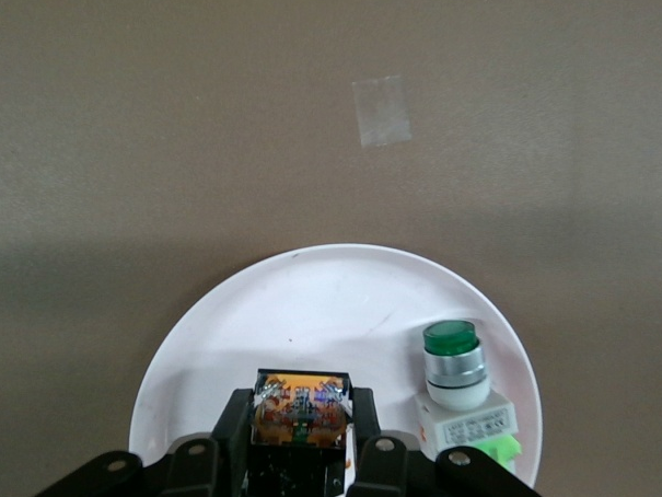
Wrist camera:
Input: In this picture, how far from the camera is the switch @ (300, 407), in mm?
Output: 150 mm, roughly.
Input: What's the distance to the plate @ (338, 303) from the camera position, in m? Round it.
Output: The plate @ (338, 303) sits about 0.20 m away.
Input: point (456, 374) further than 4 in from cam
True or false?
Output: true
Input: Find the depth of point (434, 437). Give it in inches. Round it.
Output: I'd estimate 7 in.
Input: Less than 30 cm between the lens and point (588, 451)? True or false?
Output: true
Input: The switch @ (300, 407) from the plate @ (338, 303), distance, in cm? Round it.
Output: It comes to 6 cm.
